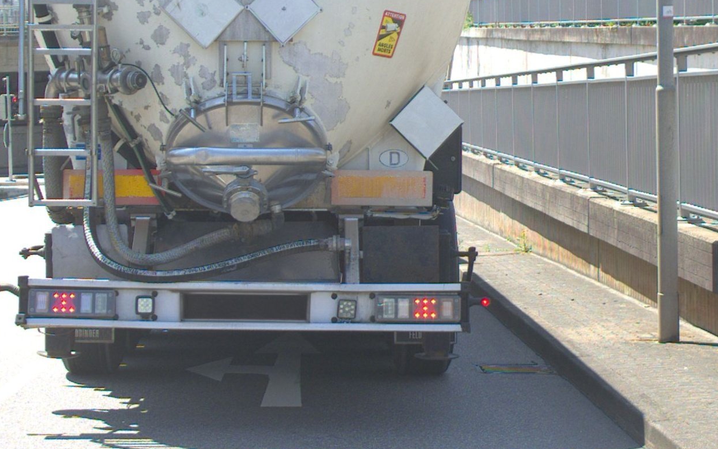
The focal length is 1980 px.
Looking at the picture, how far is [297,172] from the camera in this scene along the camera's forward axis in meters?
9.88

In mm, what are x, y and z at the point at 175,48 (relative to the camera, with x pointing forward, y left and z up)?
(10129, 941, 896)

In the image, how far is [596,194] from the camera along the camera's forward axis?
64.9ft

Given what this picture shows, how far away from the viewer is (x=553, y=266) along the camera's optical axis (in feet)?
70.9

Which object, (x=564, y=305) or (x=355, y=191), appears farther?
(x=564, y=305)

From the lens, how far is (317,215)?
35.5ft

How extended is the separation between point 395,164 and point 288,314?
4.03ft

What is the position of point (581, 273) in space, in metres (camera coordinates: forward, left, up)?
(20.59, -2.31, -0.51)

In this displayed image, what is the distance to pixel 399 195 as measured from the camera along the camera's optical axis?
35.2 ft

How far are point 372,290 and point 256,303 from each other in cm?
70

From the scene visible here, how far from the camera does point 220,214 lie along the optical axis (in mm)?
10738

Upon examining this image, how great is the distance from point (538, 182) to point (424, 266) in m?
14.6

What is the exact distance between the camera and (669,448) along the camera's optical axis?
9600 millimetres

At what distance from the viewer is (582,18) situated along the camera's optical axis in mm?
49477

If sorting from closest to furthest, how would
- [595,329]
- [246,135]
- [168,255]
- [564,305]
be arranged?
[246,135] → [168,255] → [595,329] → [564,305]

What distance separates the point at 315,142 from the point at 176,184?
0.91 metres

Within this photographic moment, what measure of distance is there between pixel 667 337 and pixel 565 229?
9.14 meters

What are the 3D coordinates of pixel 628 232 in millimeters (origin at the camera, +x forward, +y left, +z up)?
(17508, -2377, -71)

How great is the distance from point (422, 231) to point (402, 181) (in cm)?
29

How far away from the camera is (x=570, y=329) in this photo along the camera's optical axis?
584 inches

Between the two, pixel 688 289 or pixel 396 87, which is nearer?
pixel 396 87

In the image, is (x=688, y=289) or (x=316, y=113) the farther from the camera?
(x=688, y=289)

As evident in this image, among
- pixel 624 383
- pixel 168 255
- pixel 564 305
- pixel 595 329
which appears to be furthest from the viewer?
pixel 564 305
